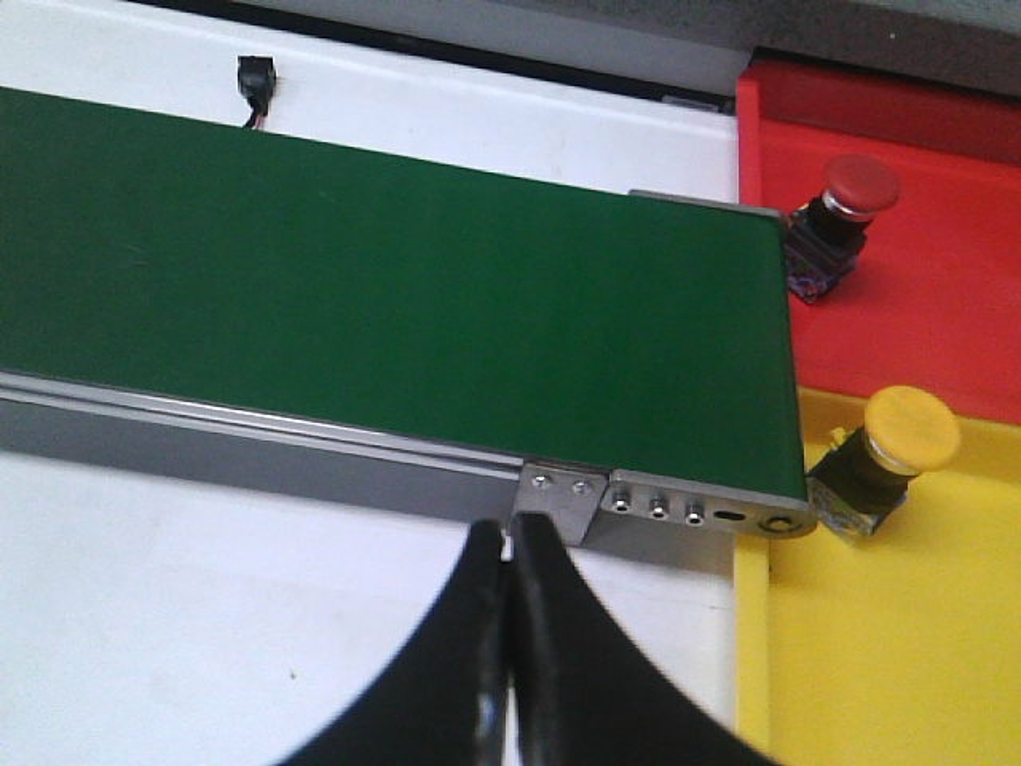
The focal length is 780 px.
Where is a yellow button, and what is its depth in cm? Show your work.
Location: (913, 430)
Edges: (865, 430), (959, 430)
Size in the image = 959 - 865 = 94 px
Real size ≈ 3.7 cm
Distance from the camera = focal length * real size / size in the image = 780 * 3.7 / 94 = 30.7 cm
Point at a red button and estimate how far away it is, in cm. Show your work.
Location: (863, 182)
Edges: (827, 184), (898, 184)
Size in the image = 898 - 827 = 71 px
Real size ≈ 3.5 cm
Distance from the camera = focal length * real size / size in the image = 780 * 3.5 / 71 = 38.5 cm
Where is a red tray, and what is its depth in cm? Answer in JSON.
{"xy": [927, 315], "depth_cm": 44.6}
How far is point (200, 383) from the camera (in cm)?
29.8
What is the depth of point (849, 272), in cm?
43.0
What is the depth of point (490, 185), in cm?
37.2
